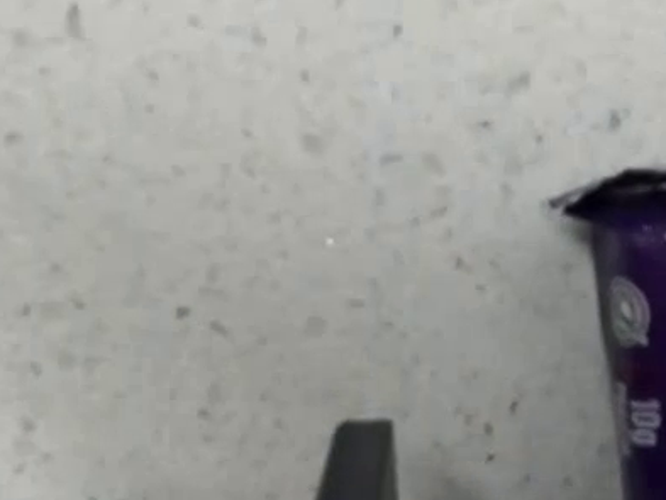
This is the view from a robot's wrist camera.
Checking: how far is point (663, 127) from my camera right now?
16.8 cm
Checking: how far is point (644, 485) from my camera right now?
15.9 cm
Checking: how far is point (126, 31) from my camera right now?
18.0 cm
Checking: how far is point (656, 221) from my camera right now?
15.5 cm
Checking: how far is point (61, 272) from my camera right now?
19.1 cm
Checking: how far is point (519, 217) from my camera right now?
17.5 cm
